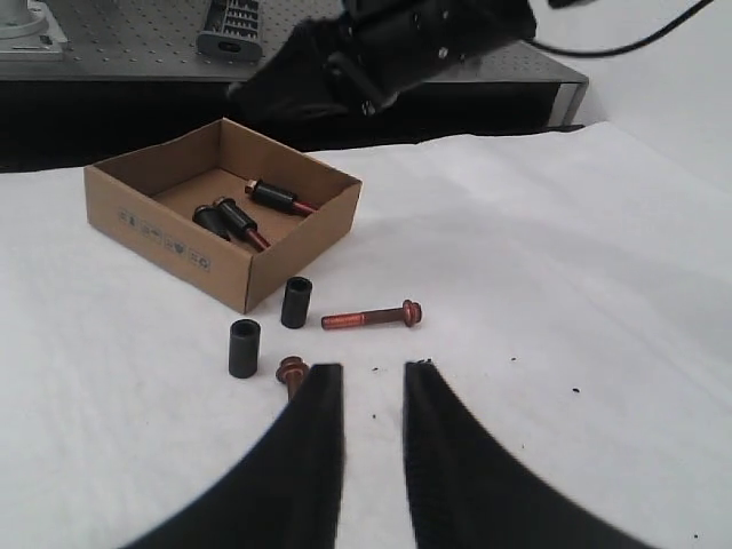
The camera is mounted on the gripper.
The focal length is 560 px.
Of the spot at pixel (472,347) and the spot at pixel (707,273), the one farther from the camera is the spot at pixel (707,273).
The range from the camera to the spot at pixel (240,296) is 37.6 cm.
The spot at pixel (21,480) lies at roughly 26.9 cm from the camera.
The range from the camera to the spot at pixel (272,17) is 78.2 cm.
